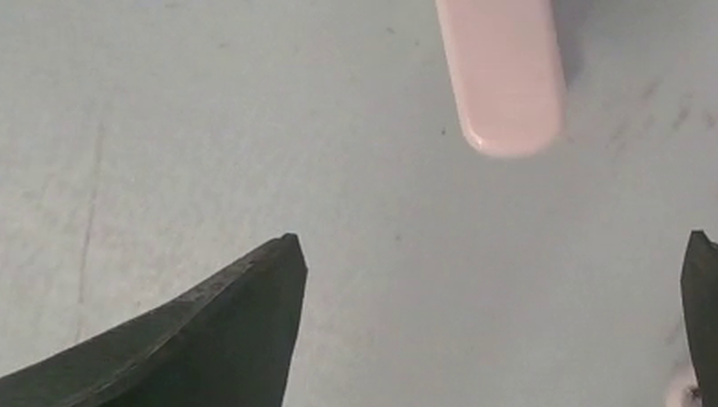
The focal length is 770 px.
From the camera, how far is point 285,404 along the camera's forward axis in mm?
296

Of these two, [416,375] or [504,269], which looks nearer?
[504,269]

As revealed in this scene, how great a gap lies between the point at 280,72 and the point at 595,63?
0.324ft

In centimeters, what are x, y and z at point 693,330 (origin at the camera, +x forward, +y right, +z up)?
(13.5, 6.1, -2.4)

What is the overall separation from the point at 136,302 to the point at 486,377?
126mm

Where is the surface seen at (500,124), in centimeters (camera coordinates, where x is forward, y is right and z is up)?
(19.0, 3.5, 2.0)

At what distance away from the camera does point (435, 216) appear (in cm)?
25.8

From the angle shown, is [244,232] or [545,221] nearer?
[545,221]

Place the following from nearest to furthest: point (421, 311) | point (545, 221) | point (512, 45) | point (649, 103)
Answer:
point (512, 45) < point (649, 103) < point (545, 221) < point (421, 311)

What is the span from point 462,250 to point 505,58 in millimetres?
91

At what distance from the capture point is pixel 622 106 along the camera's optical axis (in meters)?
0.232

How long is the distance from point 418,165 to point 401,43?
0.131 feet

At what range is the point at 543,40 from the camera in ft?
0.599

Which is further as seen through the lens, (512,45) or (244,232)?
(244,232)

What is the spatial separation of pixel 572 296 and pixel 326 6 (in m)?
0.126

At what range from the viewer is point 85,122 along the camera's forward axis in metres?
0.269

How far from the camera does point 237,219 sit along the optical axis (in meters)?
0.272

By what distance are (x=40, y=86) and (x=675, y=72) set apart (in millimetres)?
202

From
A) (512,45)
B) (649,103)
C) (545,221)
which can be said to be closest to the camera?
(512,45)

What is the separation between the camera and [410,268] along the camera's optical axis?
0.267 m

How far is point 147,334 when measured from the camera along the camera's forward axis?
10.2cm

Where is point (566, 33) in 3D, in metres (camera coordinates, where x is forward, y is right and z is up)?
(0.228, 0.063, 0.052)

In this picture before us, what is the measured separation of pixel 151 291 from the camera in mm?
288
